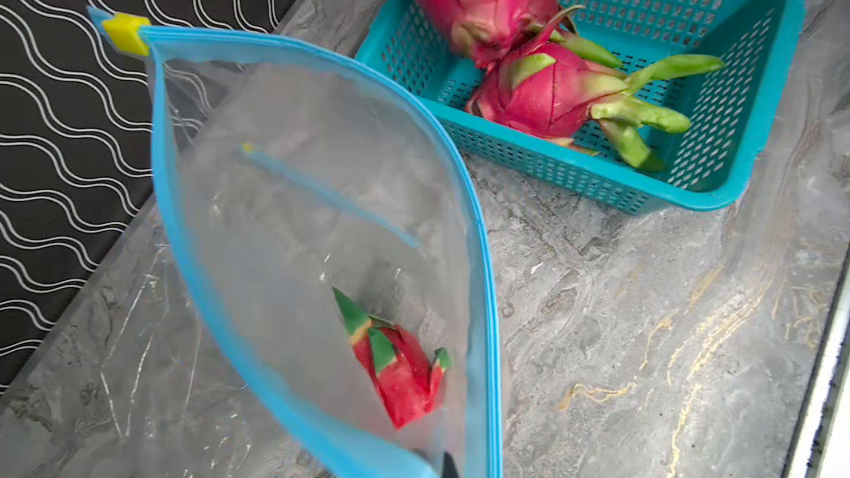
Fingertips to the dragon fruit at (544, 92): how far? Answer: Something like 32.6 cm.
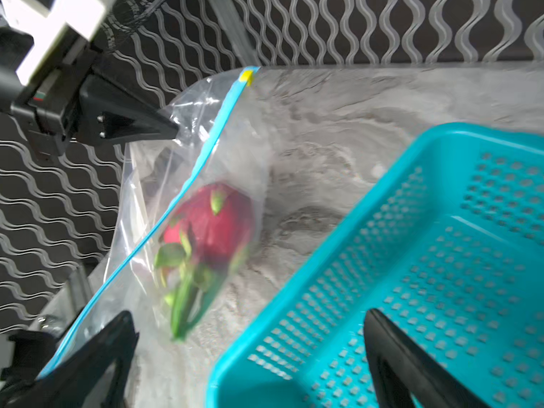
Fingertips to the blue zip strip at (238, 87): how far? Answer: Something like 16.3 cm.
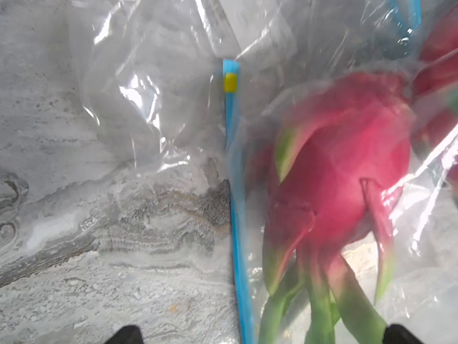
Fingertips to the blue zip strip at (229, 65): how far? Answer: Something like 20.6 cm.
